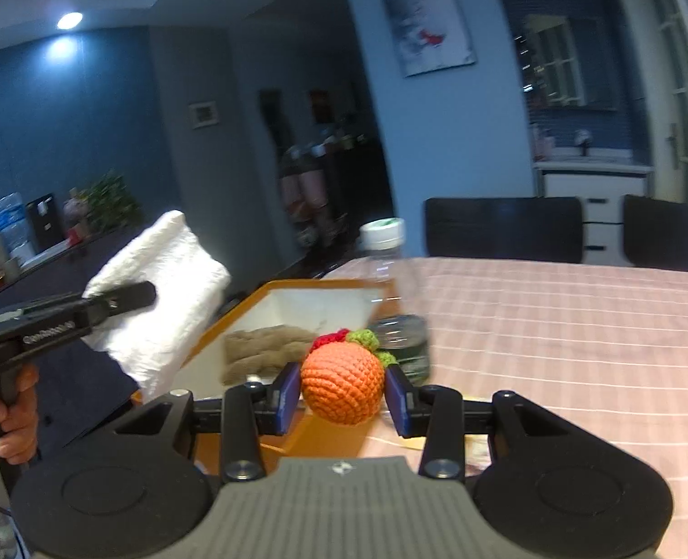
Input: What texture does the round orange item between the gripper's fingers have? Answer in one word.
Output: Crocheted
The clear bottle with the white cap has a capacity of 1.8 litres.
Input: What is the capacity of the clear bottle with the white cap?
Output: The clear bottle with the white cap has a capacity of 1.8 litres.
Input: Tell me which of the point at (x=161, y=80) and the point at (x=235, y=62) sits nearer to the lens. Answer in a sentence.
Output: The point at (x=161, y=80) is closest.
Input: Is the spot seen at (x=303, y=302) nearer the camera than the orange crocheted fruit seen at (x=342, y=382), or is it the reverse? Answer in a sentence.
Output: Pretty sure it's the orange crocheted fruit.
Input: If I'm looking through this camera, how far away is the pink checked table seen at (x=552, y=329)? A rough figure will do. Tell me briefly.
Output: Maybe 44 centimetres.
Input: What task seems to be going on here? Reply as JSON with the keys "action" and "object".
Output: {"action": "gripping", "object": "orange crocheted ball"}
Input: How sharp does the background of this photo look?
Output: Soft and slightly blurry
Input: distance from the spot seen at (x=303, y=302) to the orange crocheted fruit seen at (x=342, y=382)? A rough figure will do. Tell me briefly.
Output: 41 centimetres
